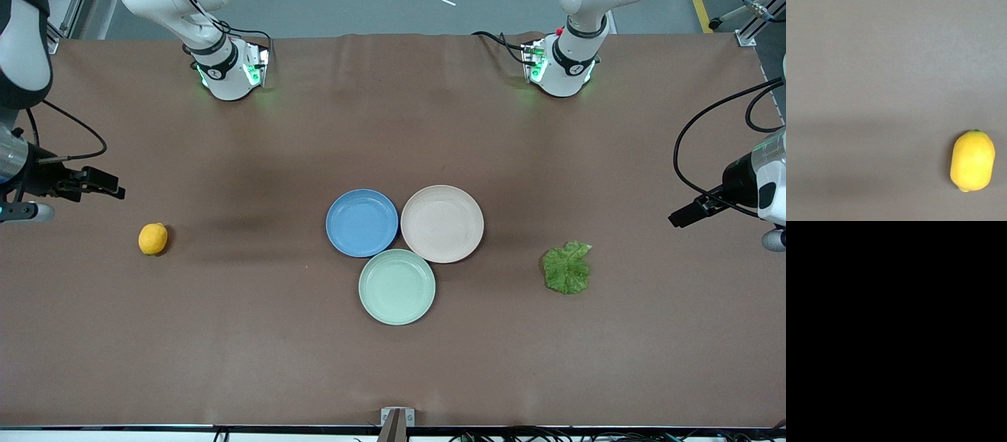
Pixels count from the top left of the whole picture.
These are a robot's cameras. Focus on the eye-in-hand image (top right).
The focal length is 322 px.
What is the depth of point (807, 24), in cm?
47.0
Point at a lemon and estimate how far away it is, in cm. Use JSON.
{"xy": [973, 160], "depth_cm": 43.6}
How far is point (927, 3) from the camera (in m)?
0.448
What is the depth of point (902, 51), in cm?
46.6
